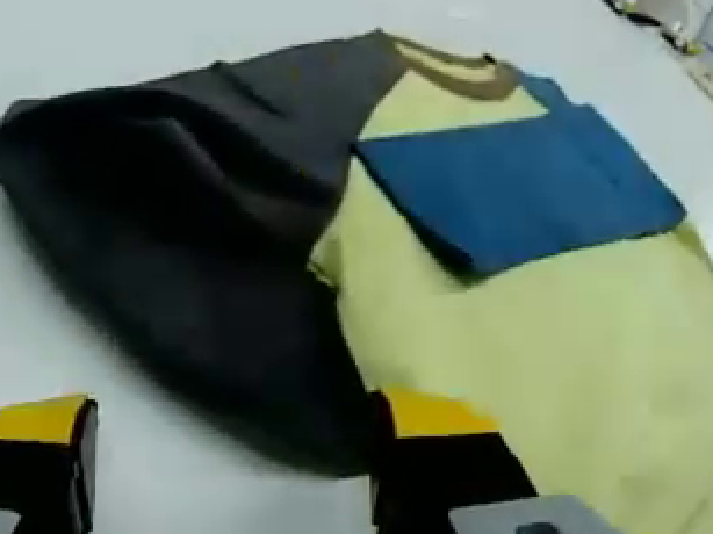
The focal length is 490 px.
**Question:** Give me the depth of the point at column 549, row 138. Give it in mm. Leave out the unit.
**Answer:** 342

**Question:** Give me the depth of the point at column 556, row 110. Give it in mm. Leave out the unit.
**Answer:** 380

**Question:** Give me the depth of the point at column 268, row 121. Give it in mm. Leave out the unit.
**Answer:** 225

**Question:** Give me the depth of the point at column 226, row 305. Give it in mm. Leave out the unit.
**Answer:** 155

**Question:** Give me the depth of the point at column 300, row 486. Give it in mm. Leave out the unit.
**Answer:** 138

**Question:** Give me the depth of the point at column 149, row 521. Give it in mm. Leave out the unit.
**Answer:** 114

